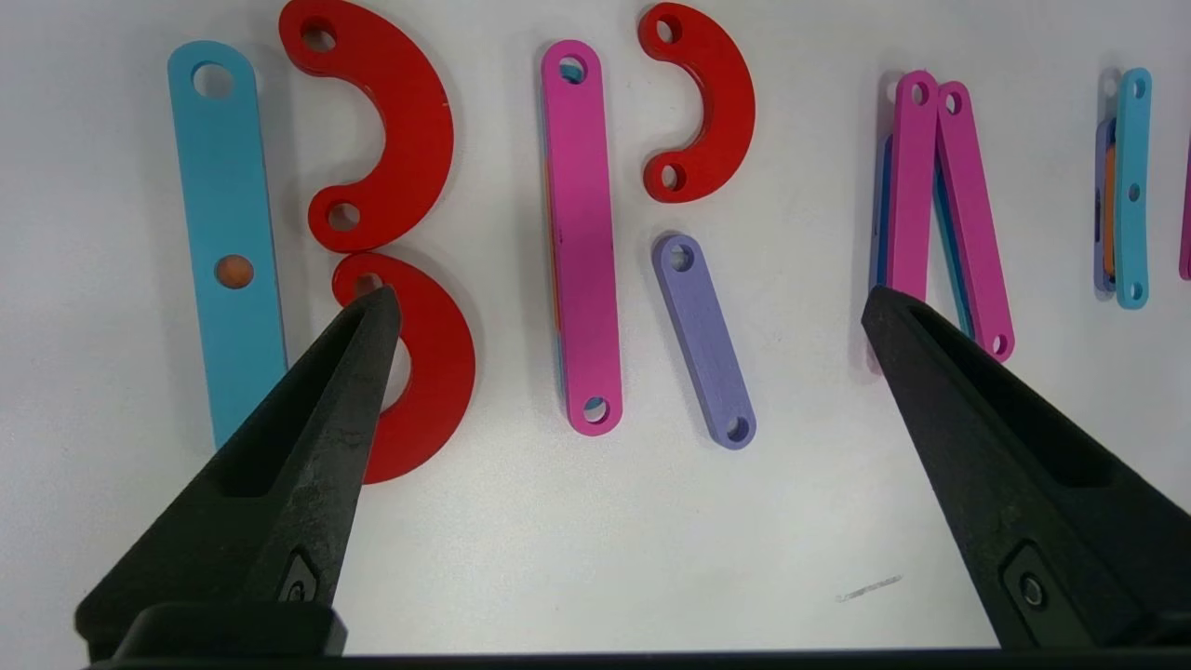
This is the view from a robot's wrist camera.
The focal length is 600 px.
What would the short lilac bar near column 703, row 341 measure tip to tip? Report lengths in cm. Just the number.
Answer:
8.8
Judging by the image, how wide do you think the short lilac bar near column 703, row 341 is? Report lengths in cm. Just the number.
Answer:
1.9
What's the camera depth reading for the short lilac bar near column 703, row 341? Report lengths in cm. Just the number.
Answer:
22.4
Roughly how far is the short lilac bar near column 703, row 341 from the smaller red curve near column 711, row 101 in the actual scene? Report lengths in cm. Just the number.
Answer:
8.7
Work out how far the smaller red curve near column 711, row 101 is from the camera's viewpoint. Report lengths in cm. Just the number.
Answer:
21.7
